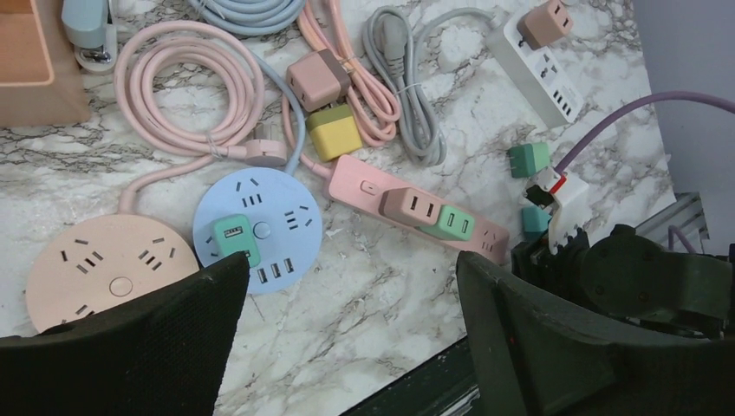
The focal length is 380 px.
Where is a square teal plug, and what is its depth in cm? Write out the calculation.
Position in the image: (529, 155)
Endpoints: (510, 163), (550, 156)
Apparent size = sqrt((550 - 510)^2 + (163 - 156)^2) = 41 px
True size ≈ 5.0 cm
Depth = focal length * true size / apparent size = 380 * 5.0 / 41 = 46.3 cm
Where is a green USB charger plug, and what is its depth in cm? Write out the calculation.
Position in the image: (233, 236)
Endpoints: (218, 248), (254, 237)
Apparent size = sqrt((254 - 218)^2 + (248 - 237)^2) = 38 px
True size ≈ 2.5 cm
Depth = focal length * true size / apparent size = 380 * 2.5 / 38 = 25.0 cm
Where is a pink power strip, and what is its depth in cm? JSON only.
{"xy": [358, 184], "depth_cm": 36.0}
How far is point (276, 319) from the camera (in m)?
0.35
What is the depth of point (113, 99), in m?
0.30
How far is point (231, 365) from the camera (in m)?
0.33
